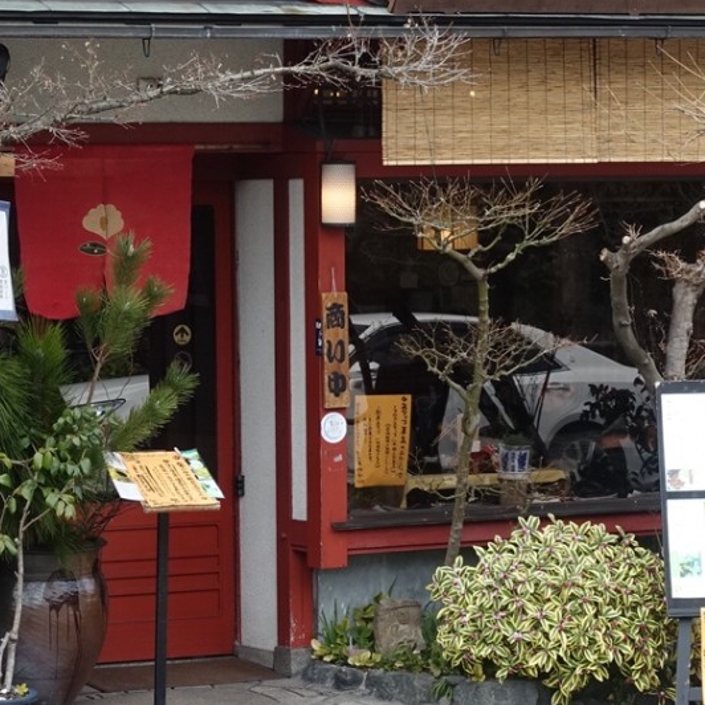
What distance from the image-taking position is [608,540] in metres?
11.9

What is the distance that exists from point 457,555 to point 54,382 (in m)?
2.68

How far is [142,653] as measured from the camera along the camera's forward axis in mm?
13295

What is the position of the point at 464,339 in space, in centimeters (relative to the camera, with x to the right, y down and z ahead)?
(65, -7, 1311)

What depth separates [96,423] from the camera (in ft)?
37.0

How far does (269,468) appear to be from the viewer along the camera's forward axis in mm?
13126

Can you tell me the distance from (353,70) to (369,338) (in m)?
2.06

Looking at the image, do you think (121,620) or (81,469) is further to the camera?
(121,620)

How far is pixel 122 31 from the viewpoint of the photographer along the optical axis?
10769 millimetres

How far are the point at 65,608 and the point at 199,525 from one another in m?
2.12

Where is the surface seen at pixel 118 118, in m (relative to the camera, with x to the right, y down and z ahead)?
(-1.21, -1.21, 11.59)

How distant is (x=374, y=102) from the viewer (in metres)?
12.6

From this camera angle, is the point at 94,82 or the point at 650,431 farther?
the point at 650,431

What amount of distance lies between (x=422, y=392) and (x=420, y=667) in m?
1.72

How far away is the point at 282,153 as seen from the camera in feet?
42.1

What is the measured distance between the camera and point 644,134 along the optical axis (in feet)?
41.4

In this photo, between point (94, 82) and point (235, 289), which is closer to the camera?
point (94, 82)

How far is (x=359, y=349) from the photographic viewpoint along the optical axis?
13.0 m

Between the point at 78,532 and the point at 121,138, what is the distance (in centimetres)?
228

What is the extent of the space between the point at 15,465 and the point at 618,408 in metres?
4.24

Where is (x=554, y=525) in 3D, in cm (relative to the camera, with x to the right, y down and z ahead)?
(106, 91, 1190)
